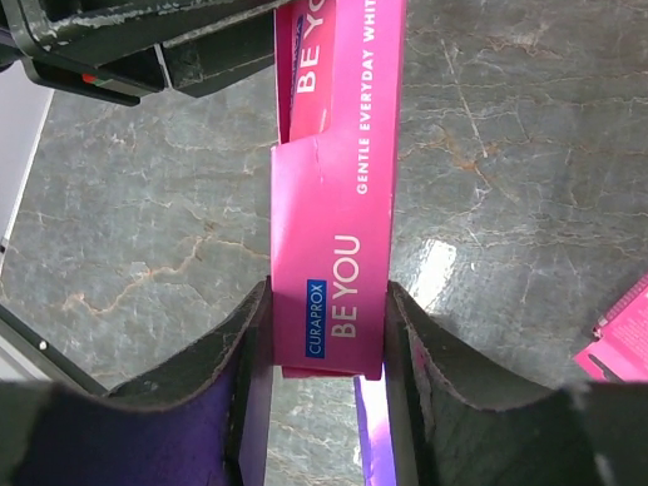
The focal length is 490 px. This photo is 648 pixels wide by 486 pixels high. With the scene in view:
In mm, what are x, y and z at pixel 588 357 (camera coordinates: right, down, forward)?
(144, 63, 264)

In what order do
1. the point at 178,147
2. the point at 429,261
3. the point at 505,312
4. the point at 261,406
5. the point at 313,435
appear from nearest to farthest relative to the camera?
the point at 261,406, the point at 505,312, the point at 429,261, the point at 313,435, the point at 178,147

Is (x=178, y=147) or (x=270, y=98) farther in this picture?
(x=178, y=147)

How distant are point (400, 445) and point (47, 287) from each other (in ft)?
1.709

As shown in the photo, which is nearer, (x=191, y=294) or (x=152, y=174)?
(x=191, y=294)

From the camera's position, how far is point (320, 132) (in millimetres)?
127

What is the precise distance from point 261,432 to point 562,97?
0.281 metres

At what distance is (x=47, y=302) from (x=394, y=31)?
0.529 m

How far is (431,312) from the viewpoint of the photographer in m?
0.330

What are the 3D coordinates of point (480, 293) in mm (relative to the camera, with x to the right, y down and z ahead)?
(101, 33, 315)

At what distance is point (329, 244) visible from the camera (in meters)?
0.130

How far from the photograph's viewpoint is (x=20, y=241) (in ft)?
1.842

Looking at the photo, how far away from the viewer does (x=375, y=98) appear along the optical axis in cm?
12.1

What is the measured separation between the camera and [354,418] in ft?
1.151

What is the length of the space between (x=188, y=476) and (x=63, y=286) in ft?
1.713

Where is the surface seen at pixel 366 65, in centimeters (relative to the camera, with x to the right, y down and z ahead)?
(1.1, -4.4, 12.1)

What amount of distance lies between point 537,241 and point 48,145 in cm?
52.0

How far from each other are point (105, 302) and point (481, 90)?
39.2 centimetres

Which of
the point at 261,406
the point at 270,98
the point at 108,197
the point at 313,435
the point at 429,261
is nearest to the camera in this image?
the point at 261,406

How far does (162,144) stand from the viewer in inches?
18.28

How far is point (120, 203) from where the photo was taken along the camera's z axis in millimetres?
485

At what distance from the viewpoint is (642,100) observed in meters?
0.279

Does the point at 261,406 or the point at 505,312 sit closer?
the point at 261,406
